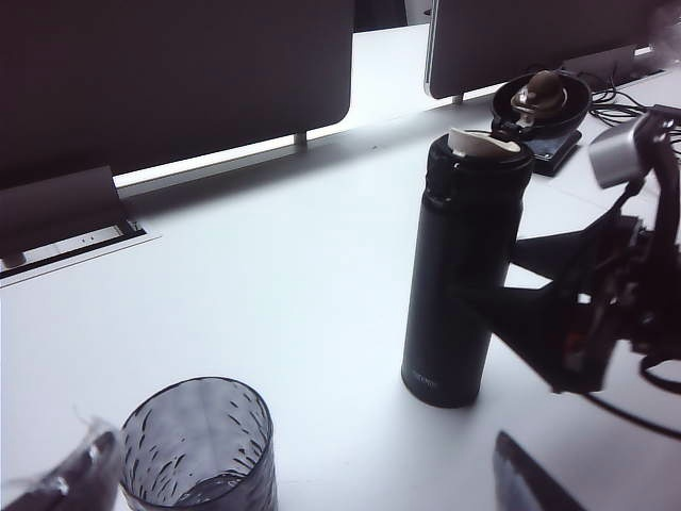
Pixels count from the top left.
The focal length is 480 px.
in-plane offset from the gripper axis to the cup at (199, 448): Left 8.6 cm; down 17.2 cm
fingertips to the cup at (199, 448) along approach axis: 14.1 cm
